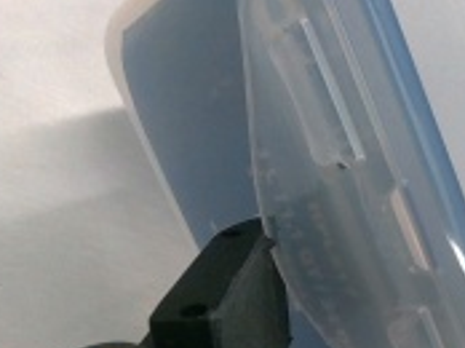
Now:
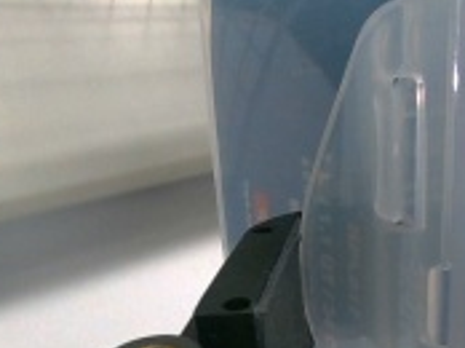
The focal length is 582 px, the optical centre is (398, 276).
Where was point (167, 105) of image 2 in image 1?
out of view
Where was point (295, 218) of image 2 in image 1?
moved
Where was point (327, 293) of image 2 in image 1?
moved
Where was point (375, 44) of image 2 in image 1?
moved
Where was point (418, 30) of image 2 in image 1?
moved
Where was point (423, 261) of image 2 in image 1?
moved
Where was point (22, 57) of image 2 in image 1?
out of view
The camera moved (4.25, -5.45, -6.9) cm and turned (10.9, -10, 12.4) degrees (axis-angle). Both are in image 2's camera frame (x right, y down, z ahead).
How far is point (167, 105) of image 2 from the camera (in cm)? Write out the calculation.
Same point in image 1: out of view, so can't triangulate
Depth by eye ≈ 31.9 cm
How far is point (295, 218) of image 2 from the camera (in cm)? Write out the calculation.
Same point in image 1: it moved, so can't triangulate
Depth by eye ≈ 11.3 cm
